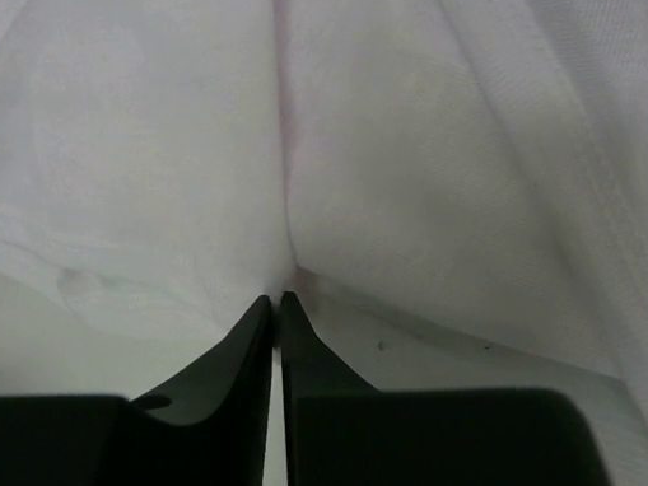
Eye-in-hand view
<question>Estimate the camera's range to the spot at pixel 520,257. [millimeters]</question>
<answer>113 millimeters.</answer>
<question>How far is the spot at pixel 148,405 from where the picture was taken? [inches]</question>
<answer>2.8 inches.</answer>
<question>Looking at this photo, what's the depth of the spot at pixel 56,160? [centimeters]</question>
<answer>19.1 centimeters.</answer>
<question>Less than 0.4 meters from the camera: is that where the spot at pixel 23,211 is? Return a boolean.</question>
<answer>True</answer>
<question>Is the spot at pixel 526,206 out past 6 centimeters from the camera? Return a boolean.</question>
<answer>True</answer>
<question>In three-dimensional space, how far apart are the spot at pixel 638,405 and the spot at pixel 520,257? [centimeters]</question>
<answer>3.8 centimeters.</answer>
